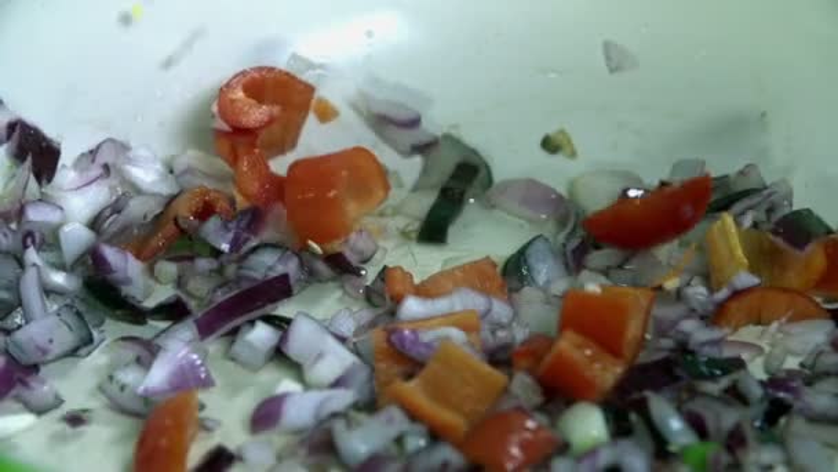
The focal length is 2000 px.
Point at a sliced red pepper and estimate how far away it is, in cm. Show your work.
Position in the image: (652, 215)
Opposite edges: (591, 235), (711, 192)
Apparent size = √((711 − 591)² + (235 − 192)²) = 127 px
Real size ≈ 2.9 cm
Depth = focal length × real size / apparent size = 2000 × 2.9 / 127 = 45.7 cm
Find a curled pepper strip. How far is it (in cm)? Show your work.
Position in the image: (177, 217)
Opposite edges: (131, 253), (222, 192)
Apparent size = √((222 − 131)² + (253 − 192)²) = 110 px
Real size ≈ 2.5 cm
Depth = focal length × real size / apparent size = 2000 × 2.5 / 110 = 45.5 cm
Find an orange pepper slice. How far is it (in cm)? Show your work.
Position in the image: (451, 392)
Opposite edges: (401, 406), (505, 376)
Apparent size = √((505 − 401)² + (406 − 376)²) = 108 px
Real size ≈ 2.2 cm
Depth = focal length × real size / apparent size = 2000 × 2.2 / 108 = 40.7 cm
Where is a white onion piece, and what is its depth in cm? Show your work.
Position in the image: (455, 305)
Opposite edges: (399, 305), (510, 307)
Apparent size = √((510 − 399)² + (307 − 305)²) = 111 px
Real size ≈ 2.4 cm
Depth = focal length × real size / apparent size = 2000 × 2.4 / 111 = 43.2 cm
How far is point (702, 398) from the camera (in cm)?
40.9
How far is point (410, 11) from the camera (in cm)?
50.3
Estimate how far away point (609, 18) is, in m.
0.50
